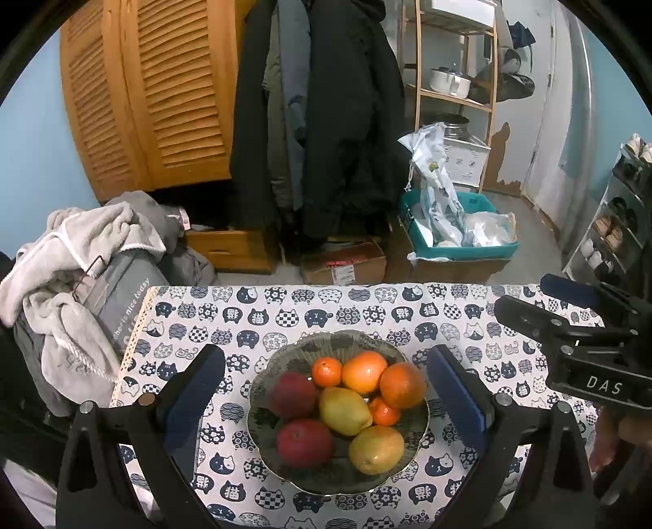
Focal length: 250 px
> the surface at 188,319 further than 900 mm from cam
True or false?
False
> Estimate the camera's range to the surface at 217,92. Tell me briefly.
Roughly 476 mm.
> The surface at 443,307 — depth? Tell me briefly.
Roughly 422 mm from the viewpoint.
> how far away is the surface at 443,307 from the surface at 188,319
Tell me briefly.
About 480 mm apart.
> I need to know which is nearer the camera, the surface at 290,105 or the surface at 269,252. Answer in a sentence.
The surface at 290,105 is nearer the lens.
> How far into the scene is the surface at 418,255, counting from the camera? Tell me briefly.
Approximately 608 mm.
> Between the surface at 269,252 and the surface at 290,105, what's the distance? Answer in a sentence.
The distance is about 558 mm.
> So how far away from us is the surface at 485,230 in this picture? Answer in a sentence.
I'd say 614 mm.
